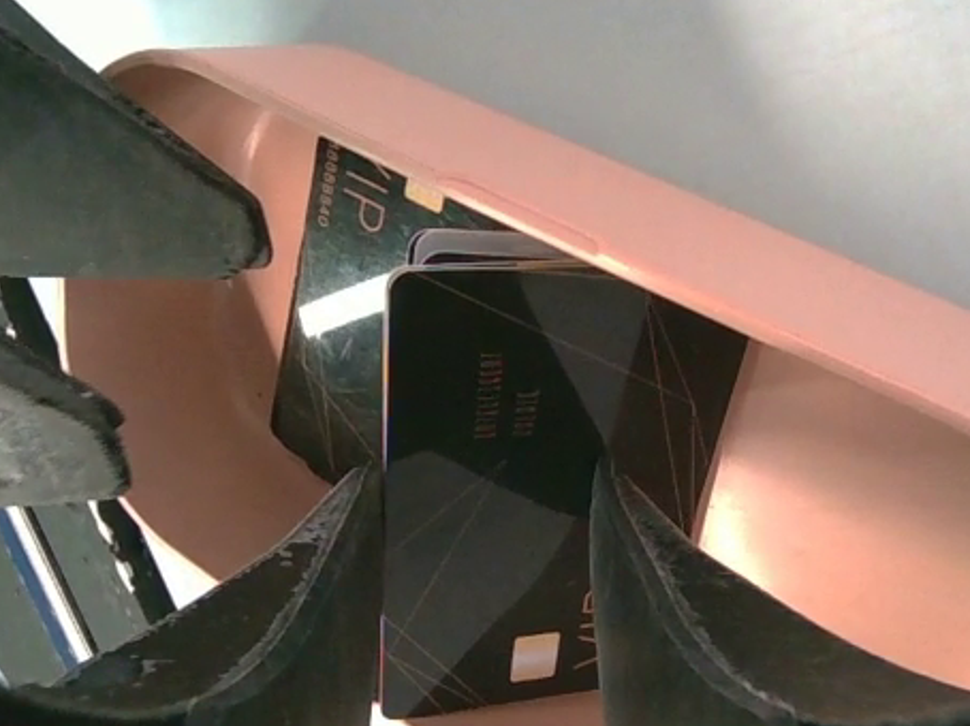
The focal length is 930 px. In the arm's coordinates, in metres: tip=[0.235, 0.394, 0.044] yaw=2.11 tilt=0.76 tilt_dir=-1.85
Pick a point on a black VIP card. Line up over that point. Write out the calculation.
Black VIP card: pixel (550, 370)
Where the gripper would land: (489, 486)
Offset right in the image ≈ 0.009 m
Offset up in the image ≈ 0.021 m
Image right, in the arm's axes = (cos(yaw), sin(yaw)) = (cos(2.11), sin(2.11)) = (-0.513, 0.858)
Image up, in the arm's axes = (-sin(yaw), cos(yaw)) = (-0.858, -0.513)
Move = offset right · image right + offset up · image up = 0.009 · (-0.513, 0.858) + 0.021 · (-0.858, -0.513) = (-0.023, -0.003) m
New position = tip + move = (0.235, 0.394) + (-0.023, -0.003) = (0.212, 0.391) m
Length of the move = √((-0.023)² + (-0.003)²) = 0.023 m
Lined up before the move (within 0.02 m)? 0.023 ≥ 0.02, so no
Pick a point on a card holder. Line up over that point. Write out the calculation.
Card holder: pixel (934, 504)
Where the gripper would land: (489, 486)
Offset right in the image ≈ 0.062 m
Offset up in the image ≈ 0.002 m
Image right, in the arm's axes = (cos(yaw), sin(yaw)) = (cos(2.11), sin(2.11)) = (-0.513, 0.858)
Image up, in the arm's axes = (-sin(yaw), cos(yaw)) = (-0.858, -0.513)
Move = offset right · image right + offset up · image up = 0.062 · (-0.513, 0.858) + 0.002 · (-0.858, -0.513) = (-0.034, 0.052) m
New position = tip + move = (0.235, 0.394) + (-0.034, 0.052) = (0.201, 0.446) m
Length of the move = √((-0.034)² + 0.052²) = 0.062 m
Lined up before the move (within 0.02 m)? 0.062 ≥ 0.02, so no
